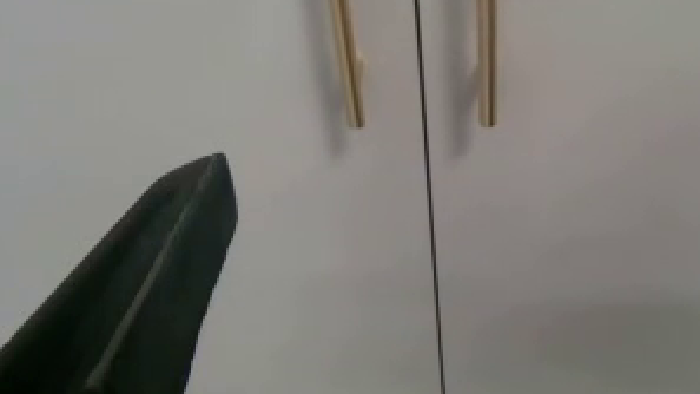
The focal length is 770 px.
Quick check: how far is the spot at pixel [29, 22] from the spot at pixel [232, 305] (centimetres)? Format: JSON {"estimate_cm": 26.6}
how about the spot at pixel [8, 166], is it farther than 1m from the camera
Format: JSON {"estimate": false}
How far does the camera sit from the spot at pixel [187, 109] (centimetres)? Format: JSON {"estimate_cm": 50.4}
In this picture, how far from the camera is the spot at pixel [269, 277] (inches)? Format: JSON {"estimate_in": 24.2}
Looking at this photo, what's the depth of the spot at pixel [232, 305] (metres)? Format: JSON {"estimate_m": 0.639}
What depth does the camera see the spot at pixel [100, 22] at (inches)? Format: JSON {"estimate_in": 18.3}
